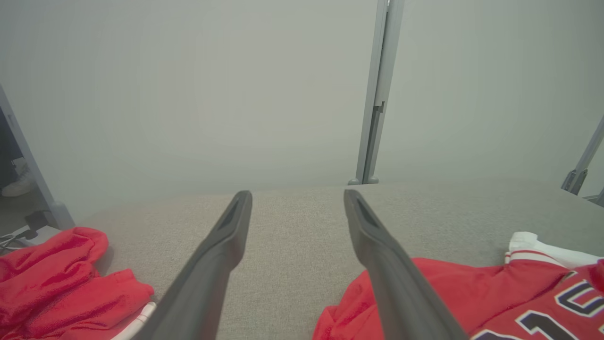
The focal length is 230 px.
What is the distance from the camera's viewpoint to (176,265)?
11.56 inches

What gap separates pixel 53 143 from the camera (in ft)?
1.980

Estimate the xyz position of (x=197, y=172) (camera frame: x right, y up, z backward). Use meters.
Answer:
(-0.320, 0.024, -0.716)

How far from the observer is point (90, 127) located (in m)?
0.606

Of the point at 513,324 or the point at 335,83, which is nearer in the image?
the point at 513,324

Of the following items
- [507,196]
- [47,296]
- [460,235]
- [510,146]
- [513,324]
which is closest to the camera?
[513,324]

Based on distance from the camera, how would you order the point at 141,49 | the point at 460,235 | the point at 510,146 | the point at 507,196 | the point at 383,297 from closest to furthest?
the point at 383,297 → the point at 460,235 → the point at 507,196 → the point at 141,49 → the point at 510,146

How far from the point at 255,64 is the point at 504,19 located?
29.58 inches

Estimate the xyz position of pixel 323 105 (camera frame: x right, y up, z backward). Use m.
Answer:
(0.067, 0.224, -0.695)

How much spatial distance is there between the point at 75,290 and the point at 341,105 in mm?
685

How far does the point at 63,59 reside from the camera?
52.8 centimetres

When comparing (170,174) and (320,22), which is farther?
(170,174)

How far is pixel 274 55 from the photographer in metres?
0.615

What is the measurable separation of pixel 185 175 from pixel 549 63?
125.3 centimetres

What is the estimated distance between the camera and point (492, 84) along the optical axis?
0.741 meters

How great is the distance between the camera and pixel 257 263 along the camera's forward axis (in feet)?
0.974

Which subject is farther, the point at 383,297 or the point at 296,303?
the point at 296,303

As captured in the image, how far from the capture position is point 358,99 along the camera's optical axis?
27.72 inches

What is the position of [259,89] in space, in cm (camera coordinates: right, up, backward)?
(-11.6, 25.3, -64.5)

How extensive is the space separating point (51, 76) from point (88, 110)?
0.107 metres

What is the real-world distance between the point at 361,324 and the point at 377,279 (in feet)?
0.516

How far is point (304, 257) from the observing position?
30.6 centimetres

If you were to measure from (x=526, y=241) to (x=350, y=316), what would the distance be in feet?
0.836
